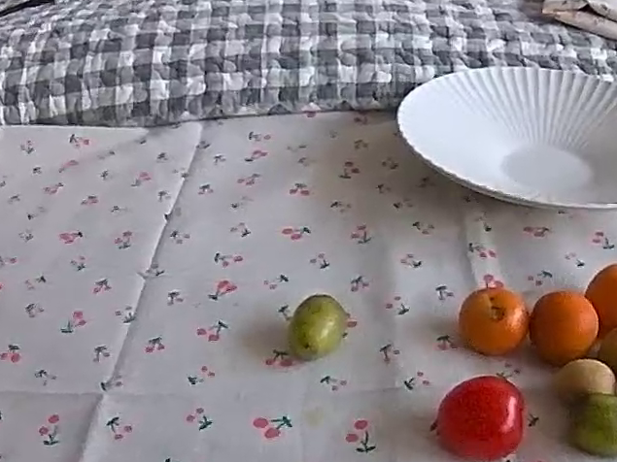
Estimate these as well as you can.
**Question:** Printing this photo line by line beginning at the top, would the red tomato located at (480, 416) start printing earlier than the lone green fruit located at (316, 324)? Return JSON.
**Answer:** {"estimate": "no"}

**Question:** Which image direction, right or left, takes a centred tool away from the red tomato located at (480, 416)? Return JSON.
**Answer:** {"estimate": "left"}

**Question:** If someone named the wrong side of the lone green fruit located at (316, 324) for the red tomato located at (480, 416) from the camera's view, which side would a correction say: right or left? Return JSON.
**Answer:** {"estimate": "right"}

